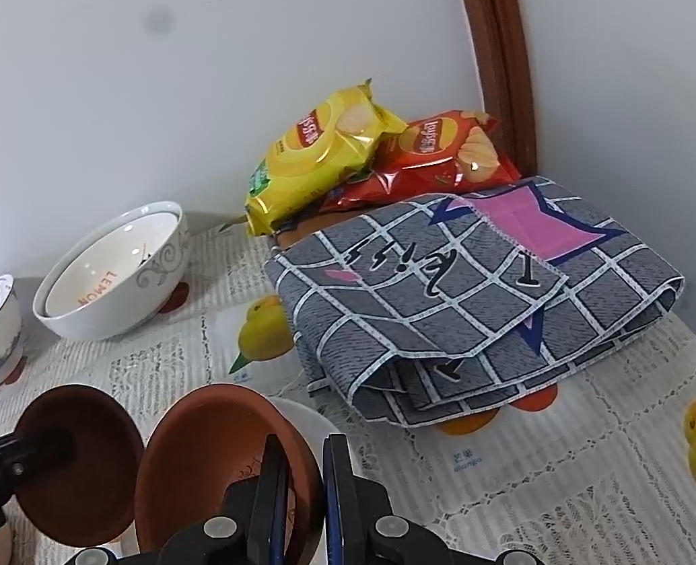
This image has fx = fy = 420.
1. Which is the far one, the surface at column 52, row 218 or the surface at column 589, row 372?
Looks like the surface at column 52, row 218.
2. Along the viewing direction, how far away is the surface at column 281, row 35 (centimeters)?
Its depth is about 42.5 cm.
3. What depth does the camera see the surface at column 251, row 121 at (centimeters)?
Looks like 46.9 cm.
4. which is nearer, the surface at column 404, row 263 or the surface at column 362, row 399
The surface at column 362, row 399, by the look of it.
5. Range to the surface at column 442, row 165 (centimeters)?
Approximately 36.6 cm.
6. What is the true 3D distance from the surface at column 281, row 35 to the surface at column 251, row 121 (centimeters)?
roughly 11.4 cm
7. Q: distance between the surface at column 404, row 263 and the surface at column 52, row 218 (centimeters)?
Approximately 44.9 cm.
